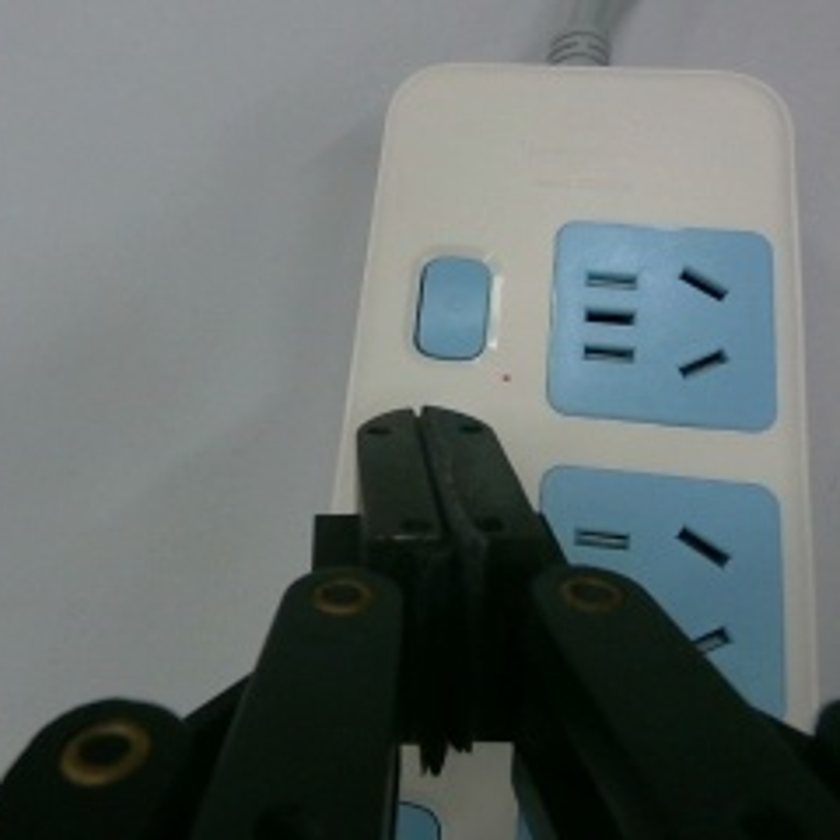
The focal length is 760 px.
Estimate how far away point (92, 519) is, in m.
0.152
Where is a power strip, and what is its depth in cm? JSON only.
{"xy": [610, 159], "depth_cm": 13.3}
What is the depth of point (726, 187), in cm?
12.8
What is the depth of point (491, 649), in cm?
7.5
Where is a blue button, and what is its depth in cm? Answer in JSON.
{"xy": [449, 313], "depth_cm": 12.7}
